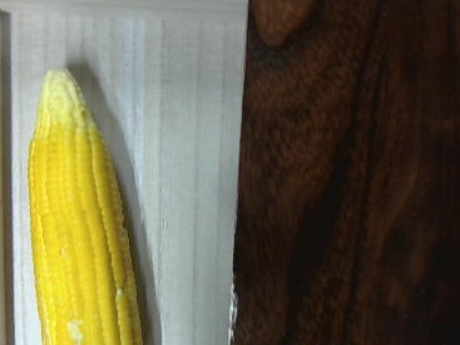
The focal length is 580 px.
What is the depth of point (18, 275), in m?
0.332
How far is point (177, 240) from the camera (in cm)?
33.1
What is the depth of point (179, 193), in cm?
32.7
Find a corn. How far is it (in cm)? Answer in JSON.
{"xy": [79, 237], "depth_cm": 28.6}
